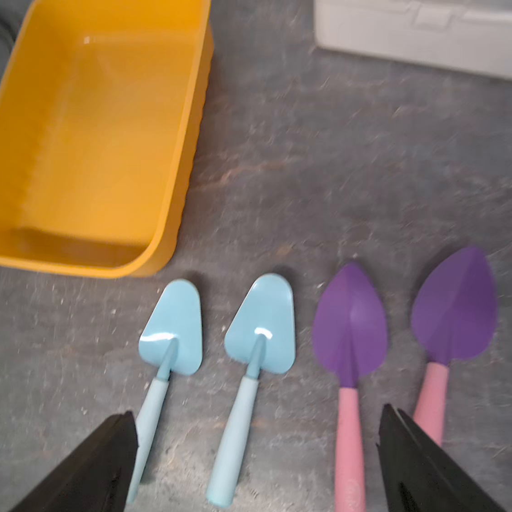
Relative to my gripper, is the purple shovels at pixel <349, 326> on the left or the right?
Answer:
Right
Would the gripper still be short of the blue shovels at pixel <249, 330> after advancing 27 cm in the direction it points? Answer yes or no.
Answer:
No
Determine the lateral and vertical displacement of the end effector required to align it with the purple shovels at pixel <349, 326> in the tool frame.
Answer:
9.7 cm to the right / 10.0 cm down
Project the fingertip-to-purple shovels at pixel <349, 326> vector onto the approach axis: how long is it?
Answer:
18.8 cm
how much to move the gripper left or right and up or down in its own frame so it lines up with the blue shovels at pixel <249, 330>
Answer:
0.4 cm to the left / 11.2 cm down
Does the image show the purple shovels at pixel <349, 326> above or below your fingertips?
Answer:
Above
